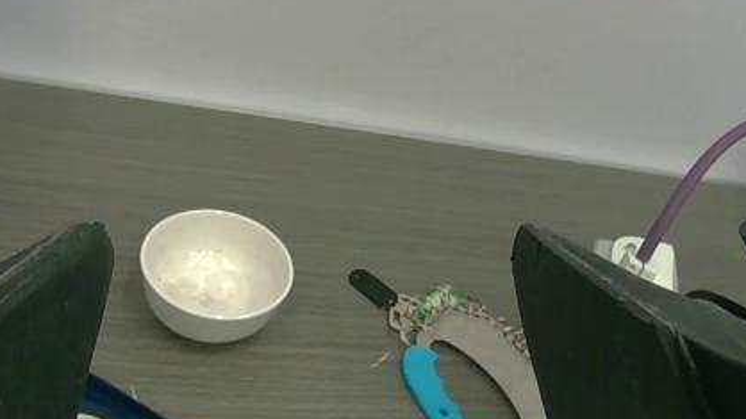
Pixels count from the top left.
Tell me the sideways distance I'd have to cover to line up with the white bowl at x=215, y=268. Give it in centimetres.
Left by 8.1 centimetres.
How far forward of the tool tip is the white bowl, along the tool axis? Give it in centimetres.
19.6 centimetres.
